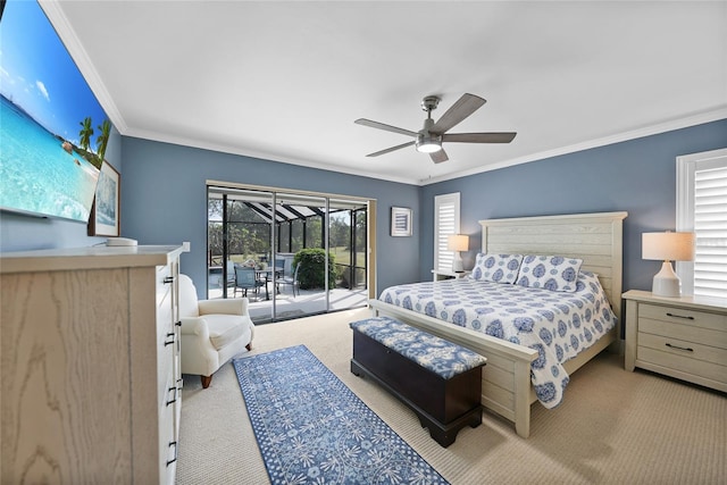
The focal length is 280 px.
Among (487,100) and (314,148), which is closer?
(487,100)

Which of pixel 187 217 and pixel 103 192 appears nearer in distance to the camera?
pixel 103 192

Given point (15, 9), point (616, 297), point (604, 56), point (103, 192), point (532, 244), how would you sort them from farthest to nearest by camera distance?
point (532, 244), point (616, 297), point (103, 192), point (604, 56), point (15, 9)

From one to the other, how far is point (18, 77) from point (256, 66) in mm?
1214

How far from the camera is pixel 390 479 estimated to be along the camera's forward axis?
152cm

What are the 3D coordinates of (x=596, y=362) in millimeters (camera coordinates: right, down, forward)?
(2507, 1293, 2969)

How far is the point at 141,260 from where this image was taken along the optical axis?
822 millimetres

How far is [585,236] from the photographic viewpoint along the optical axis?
134 inches

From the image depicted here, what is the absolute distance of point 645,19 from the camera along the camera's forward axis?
1563 millimetres

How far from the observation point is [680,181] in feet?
9.29

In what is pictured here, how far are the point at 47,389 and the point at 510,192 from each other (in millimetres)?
4913

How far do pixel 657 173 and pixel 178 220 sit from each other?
551cm

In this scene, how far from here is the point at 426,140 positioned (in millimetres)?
2334

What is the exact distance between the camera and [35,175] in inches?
50.1

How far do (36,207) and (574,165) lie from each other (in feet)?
16.2

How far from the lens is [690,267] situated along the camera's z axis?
279cm

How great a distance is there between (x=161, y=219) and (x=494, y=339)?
378 cm

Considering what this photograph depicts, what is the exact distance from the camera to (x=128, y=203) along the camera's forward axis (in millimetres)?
3133

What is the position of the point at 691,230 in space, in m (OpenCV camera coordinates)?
(3.29, -0.13, 2.77)

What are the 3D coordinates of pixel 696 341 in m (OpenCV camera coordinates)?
(2.88, 0.85, 2.39)

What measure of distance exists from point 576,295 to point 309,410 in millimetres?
2802

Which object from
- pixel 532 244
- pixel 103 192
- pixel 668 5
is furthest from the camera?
pixel 532 244

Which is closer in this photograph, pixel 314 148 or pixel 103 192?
pixel 103 192
